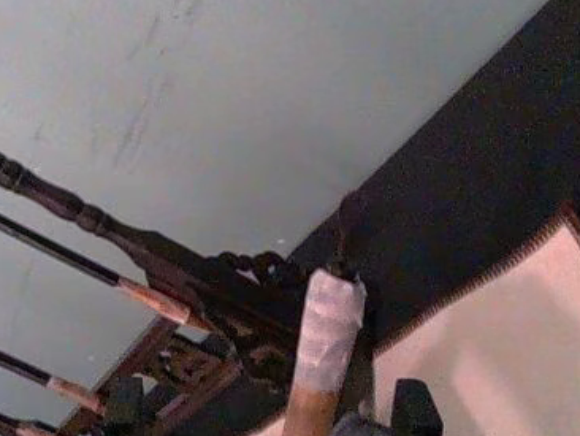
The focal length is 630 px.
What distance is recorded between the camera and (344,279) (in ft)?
0.509

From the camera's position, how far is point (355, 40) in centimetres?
38.2

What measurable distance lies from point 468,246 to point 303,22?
0.550 feet

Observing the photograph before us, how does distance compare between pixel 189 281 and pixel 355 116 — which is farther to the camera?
pixel 355 116

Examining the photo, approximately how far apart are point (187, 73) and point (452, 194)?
18.8 centimetres

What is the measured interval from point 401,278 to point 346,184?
13.0 centimetres

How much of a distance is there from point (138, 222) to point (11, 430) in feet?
0.602

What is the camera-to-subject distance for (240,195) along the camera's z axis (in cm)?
48.1

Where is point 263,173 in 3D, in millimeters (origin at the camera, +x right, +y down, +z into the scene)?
(-20, -33, 463)

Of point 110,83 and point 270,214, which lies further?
point 270,214

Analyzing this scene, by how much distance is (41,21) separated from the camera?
0.390m

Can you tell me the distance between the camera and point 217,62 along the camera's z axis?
0.401 meters

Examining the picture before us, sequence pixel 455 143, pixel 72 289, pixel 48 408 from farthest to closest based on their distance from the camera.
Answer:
pixel 48 408
pixel 72 289
pixel 455 143

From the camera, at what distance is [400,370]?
30.7cm

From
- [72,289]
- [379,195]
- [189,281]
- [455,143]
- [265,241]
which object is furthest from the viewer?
[72,289]

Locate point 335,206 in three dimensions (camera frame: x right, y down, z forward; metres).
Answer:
(0.034, -0.009, 0.479)

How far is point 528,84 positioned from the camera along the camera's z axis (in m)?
0.328

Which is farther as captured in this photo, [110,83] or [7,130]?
[7,130]

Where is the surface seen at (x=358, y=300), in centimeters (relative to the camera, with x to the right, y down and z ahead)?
(1.7, 2.0, 15.7)

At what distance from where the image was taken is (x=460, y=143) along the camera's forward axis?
1.184 feet

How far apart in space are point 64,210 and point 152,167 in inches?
7.80

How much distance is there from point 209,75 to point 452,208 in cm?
17.9

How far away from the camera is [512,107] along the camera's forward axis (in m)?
0.332
